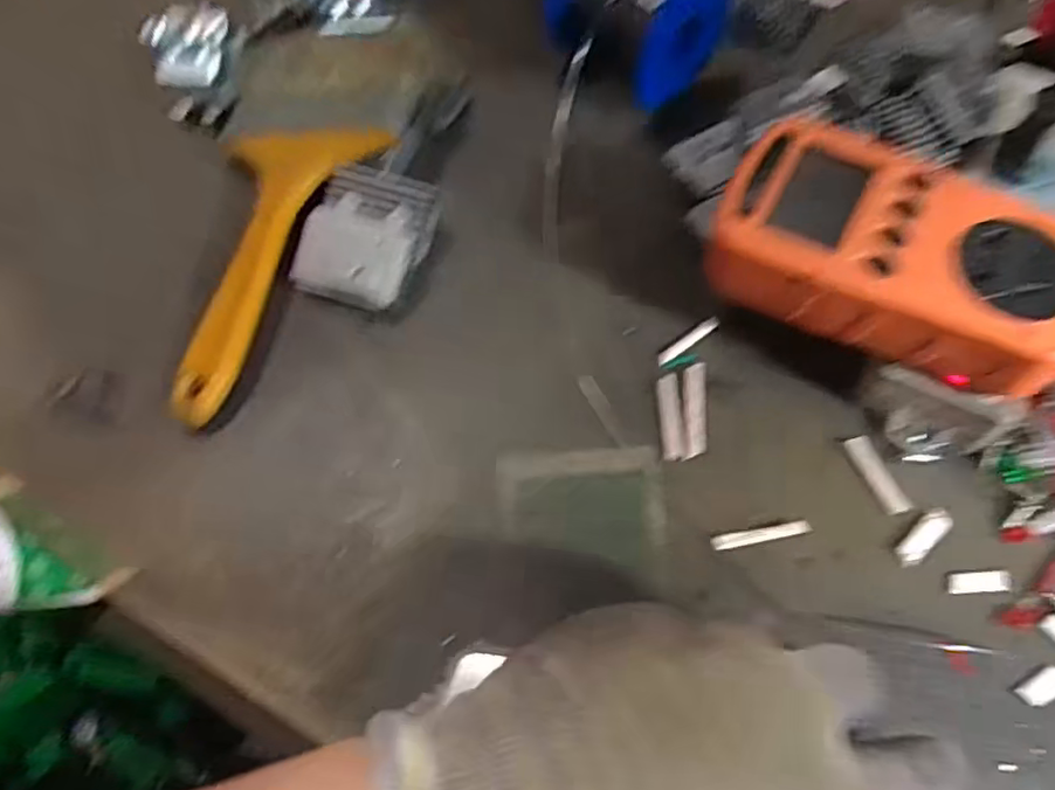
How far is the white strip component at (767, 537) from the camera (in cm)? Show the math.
Opposite edges: (711, 544), (810, 525)
Real size: about 3.8 cm
Size in pixels = sqrt((810 - 711)^2 + (544 - 525)^2) = 101 px
Focal length: about 690 px
Depth = focal length * real size / size in pixels = 690 * 3.8 / 101 = 26.0 cm
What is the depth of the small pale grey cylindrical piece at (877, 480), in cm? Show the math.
Opposite edges: (851, 437), (902, 514)
Real size: about 3.7 cm
Size in pixels = sqrt((902 - 851)^2 + (514 - 437)^2) = 92 px
Depth = focal length * real size / size in pixels = 690 * 3.7 / 92 = 27.8 cm
